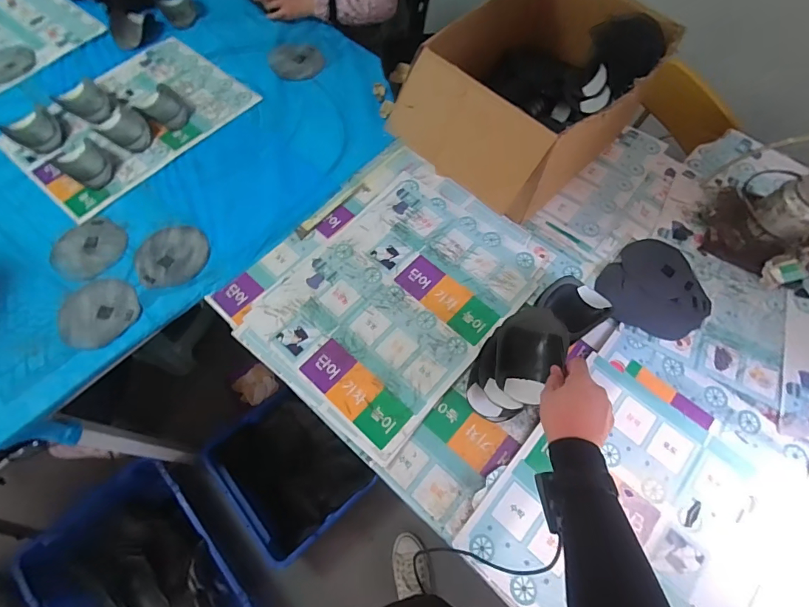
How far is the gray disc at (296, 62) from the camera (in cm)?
117.6
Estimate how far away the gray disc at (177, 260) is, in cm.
87.5
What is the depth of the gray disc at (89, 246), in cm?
88.5
